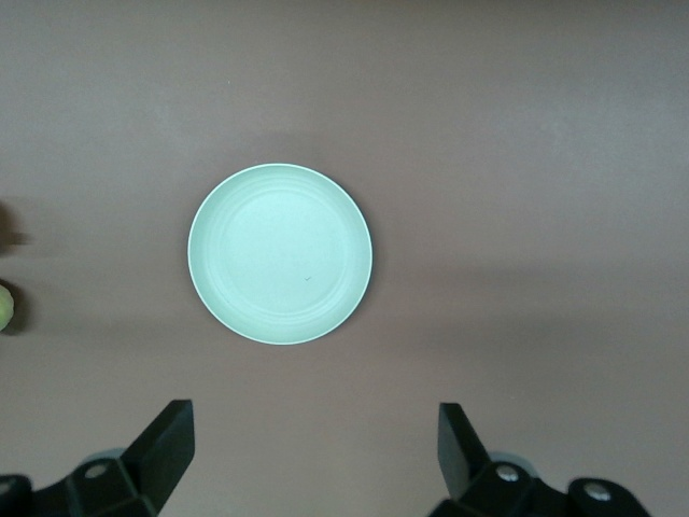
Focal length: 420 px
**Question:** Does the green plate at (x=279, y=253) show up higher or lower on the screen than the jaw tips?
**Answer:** Higher

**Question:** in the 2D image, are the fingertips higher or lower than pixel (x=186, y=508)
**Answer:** Higher

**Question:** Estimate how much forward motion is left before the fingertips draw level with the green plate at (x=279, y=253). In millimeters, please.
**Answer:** 375 millimeters

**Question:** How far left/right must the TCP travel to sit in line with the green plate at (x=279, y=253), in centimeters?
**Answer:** Left: 7.2 centimeters

